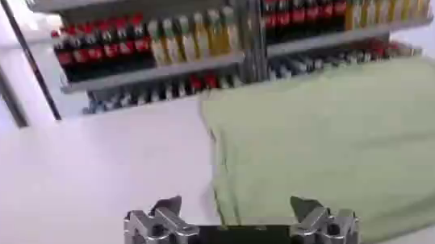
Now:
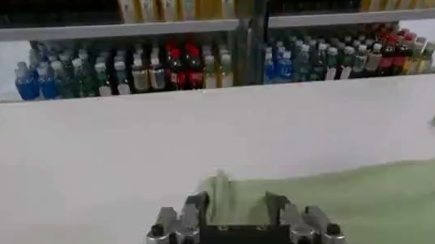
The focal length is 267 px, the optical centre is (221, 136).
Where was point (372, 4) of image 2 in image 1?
[353, 25]
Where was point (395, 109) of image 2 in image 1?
[332, 86]
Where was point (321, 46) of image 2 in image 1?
[317, 65]
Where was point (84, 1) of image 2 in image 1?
[129, 56]
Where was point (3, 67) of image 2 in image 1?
[67, 116]
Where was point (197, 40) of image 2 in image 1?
[214, 74]
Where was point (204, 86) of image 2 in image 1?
hidden
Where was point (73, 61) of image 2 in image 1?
[121, 101]
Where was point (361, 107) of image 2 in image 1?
[310, 87]
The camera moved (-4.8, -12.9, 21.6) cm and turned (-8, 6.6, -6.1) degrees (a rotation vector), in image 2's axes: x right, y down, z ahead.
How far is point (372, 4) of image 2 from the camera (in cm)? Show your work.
In image 1: (353, 25)
Lens distortion: small
Without the rotation = (353, 25) rotated by (8, -6.6, 6.1) degrees = (337, -1)
Disparity in x = 337 - 372 = -35 px
Pixels from centre = 337 - 221 = 116 px
Depth = (focal length * move right - pixels from centre * move ahead) / disparity = (267 * (-4.8) - 116 * 21.6) / (-35) = (-1281.6 - 2505.6) / (-35) = -3787.2 / (-35) = 108.2 cm
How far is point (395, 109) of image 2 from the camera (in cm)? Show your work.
In image 1: (332, 86)
Lens distortion: small
Without the rotation = (332, 86) rotated by (8, -6.6, 6.1) degrees = (307, 60)
Disparity in x = 307 - 395 = -88 px
Pixels from centre = 307 - 221 = 86 px
Depth = (focal length * move right - pixels from centre * move ahead) / disparity = (267 * (-4.8) - 86 * 21.6) / (-88) = (-1281.6 - 1857.6) / (-88) = -3139.2 / (-88) = 35.7 cm
